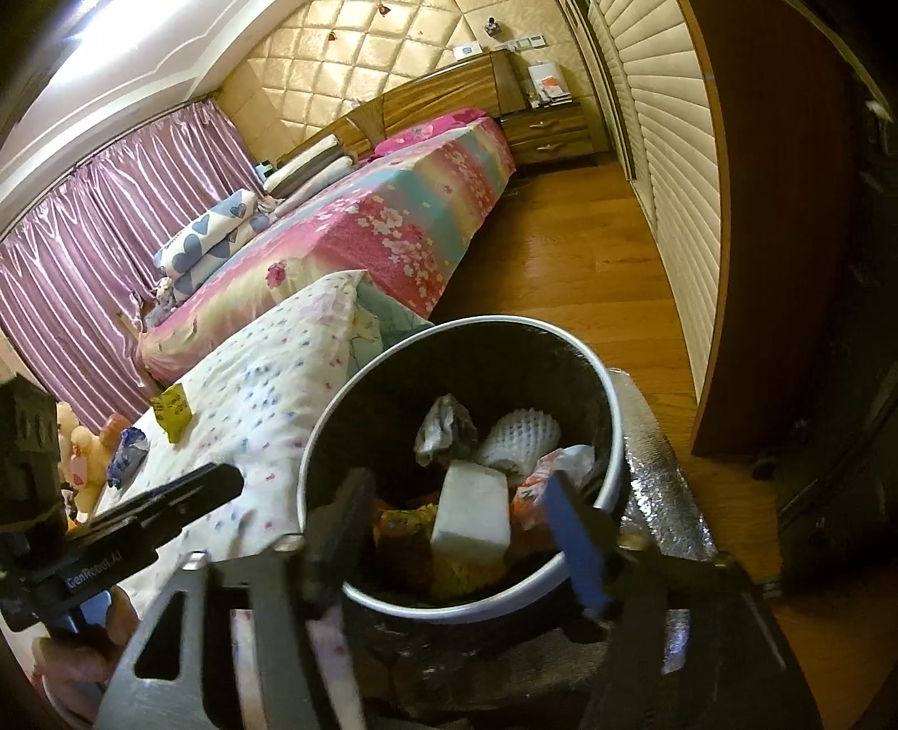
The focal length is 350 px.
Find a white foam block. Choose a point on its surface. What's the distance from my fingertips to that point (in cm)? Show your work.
Where the fingertips would meet: at (459, 482), depth: about 12.9 cm
White foam block: at (472, 530), depth: about 19.9 cm
Ahead = object depth - fingertip depth = 19.9 - 12.9 = 7.0 cm
Right of the fingertips: about 0.9 cm
Down from the fingertips: about 5.1 cm
Distance = sqrt(ahead^2 + right^2 + down^2) = sqrt(7.0^2 + 0.9^2 + 5.1^2) = 8.7 cm
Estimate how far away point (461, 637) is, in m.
0.125
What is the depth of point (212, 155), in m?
1.825
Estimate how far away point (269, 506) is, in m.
0.171
